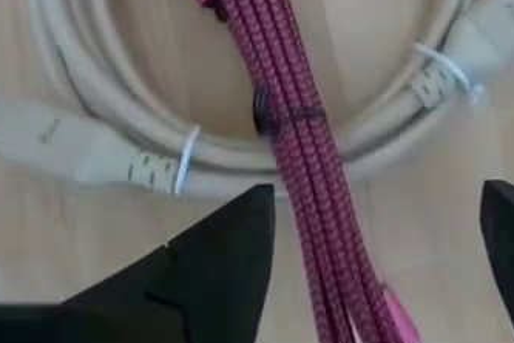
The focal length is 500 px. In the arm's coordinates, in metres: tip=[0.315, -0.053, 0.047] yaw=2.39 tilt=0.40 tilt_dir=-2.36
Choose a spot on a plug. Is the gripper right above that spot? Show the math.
Plug: at (53, 141)
Spot straight below the gripper: (362, 185)
Error right in the picture: about -0.085 m
Error up in the picture: about 0.012 m
Picture right, in the arm's axes = (cos(yaw), sin(yaw)) = (cos(2.39), sin(2.39)) = (-0.731, 0.683)
Picture up, in the arm's axes = (-sin(yaw), cos(yaw)) = (-0.683, -0.731)
Move = error right * picture right + error up * picture up = -0.085 * (-0.731, 0.683) + 0.012 * (-0.683, -0.731) = (0.054, -0.067) m
New position = tip + move = (0.315, -0.053) + (0.054, -0.067) = (0.369, -0.120) m
Distance to move = sqrt(0.054^2 + (-0.067)^2) = 0.086 m
Lined up (within 0.02 m)? 0.086 >= 0.02, so no
